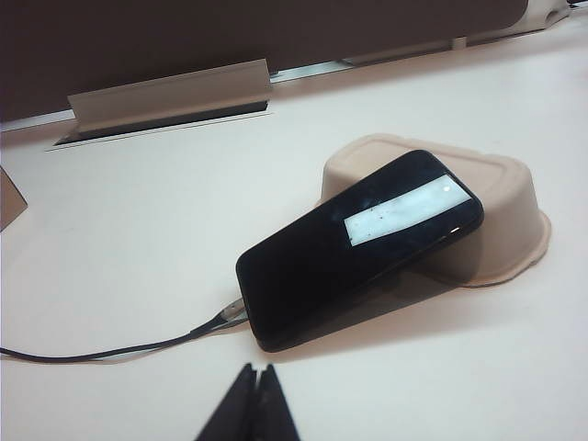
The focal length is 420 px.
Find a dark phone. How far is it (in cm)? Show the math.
Position in the image: (411, 209)
Opposite edges: (247, 312), (456, 179)
Size in the image = sqrt((456 - 247)^2 + (312 - 179)^2) = 248 px
Real size ≈ 16.1 cm
Distance from the camera = focal length * real size / size in the image = 420 * 16.1 / 248 = 27.3 cm
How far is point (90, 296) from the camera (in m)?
0.350
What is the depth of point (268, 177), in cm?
46.4
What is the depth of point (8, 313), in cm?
35.3
